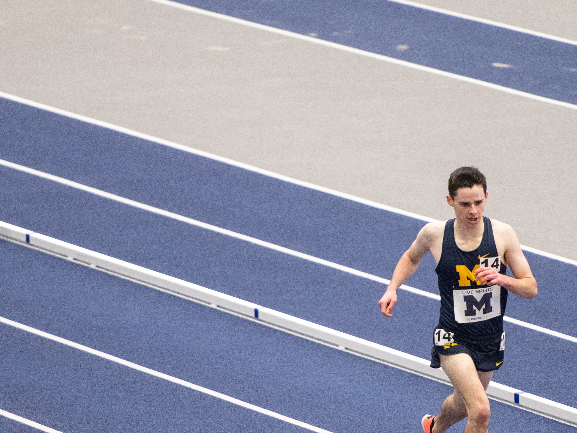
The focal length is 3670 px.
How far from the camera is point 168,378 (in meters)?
22.5

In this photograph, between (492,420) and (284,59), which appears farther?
(284,59)

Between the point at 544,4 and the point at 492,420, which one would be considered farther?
the point at 544,4

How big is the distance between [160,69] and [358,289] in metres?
9.77

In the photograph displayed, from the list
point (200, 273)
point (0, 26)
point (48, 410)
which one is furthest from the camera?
point (0, 26)

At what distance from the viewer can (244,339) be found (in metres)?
23.8

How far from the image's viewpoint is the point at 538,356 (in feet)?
76.8

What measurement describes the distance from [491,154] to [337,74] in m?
4.38

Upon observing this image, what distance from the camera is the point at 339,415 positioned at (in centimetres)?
2155

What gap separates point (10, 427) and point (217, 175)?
8.94 m

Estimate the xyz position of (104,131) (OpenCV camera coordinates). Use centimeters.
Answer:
(-159, -73, 3166)

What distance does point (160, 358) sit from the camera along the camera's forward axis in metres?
23.1

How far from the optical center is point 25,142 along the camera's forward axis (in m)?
31.1

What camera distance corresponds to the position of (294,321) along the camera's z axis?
24.2m

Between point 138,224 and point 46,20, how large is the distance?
1035 cm

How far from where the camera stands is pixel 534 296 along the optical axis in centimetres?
1921

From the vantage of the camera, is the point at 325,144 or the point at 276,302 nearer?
the point at 276,302

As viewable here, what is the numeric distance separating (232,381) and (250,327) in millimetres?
1825

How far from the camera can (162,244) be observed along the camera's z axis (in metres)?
27.0

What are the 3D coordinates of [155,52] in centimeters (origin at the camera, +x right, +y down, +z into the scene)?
(-130, -160, 3589)

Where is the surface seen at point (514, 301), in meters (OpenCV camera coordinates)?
(1.57, 0.59, 25.36)

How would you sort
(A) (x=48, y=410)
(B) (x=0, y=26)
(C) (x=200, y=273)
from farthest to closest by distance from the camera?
(B) (x=0, y=26) > (C) (x=200, y=273) > (A) (x=48, y=410)

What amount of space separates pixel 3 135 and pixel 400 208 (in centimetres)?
447
